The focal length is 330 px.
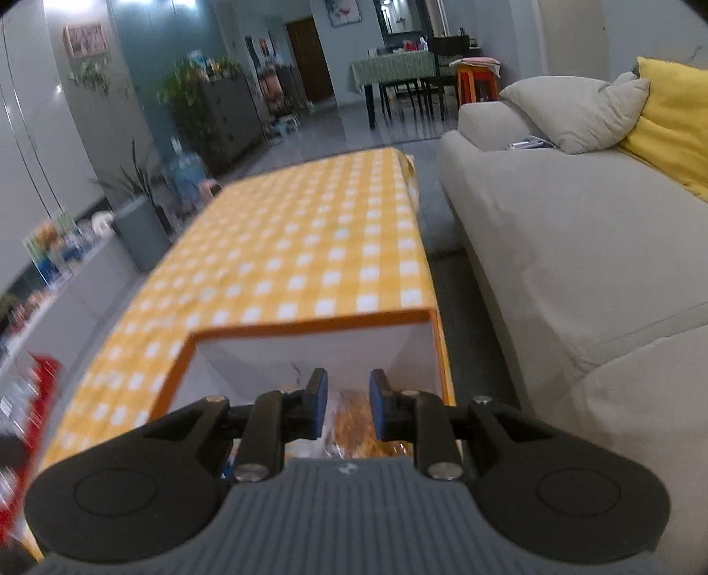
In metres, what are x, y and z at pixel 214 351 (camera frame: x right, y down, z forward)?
(-0.125, 0.049, 0.287)

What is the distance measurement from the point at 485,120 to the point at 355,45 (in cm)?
429.1

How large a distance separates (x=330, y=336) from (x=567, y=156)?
802 mm

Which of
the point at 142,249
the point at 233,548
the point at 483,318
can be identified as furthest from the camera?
the point at 142,249

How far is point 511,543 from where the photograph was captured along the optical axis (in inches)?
1.45

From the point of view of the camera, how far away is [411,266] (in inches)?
18.41

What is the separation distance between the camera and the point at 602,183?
0.527 m

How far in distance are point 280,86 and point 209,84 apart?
262.8 cm

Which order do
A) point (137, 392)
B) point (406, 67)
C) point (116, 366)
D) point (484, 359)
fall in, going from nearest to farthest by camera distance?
point (137, 392) → point (116, 366) → point (484, 359) → point (406, 67)

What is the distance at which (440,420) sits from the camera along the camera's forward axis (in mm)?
77

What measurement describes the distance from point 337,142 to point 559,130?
255.2 centimetres

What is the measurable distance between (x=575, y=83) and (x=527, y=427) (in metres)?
1.174

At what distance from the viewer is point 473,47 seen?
2303mm

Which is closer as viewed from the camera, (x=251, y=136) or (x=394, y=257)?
(x=394, y=257)

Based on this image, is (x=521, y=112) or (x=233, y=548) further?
(x=521, y=112)

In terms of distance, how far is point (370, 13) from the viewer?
3443mm

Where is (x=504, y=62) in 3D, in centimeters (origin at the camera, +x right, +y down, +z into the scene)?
(123.4, -187.0, 192.8)

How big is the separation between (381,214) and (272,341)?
410 mm

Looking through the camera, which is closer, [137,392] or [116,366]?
[137,392]

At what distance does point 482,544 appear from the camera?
0.123 feet

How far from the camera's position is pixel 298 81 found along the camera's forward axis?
15.613 ft

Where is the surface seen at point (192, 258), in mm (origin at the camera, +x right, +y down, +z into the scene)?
(-344, -88, 670)

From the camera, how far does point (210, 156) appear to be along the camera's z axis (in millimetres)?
2785
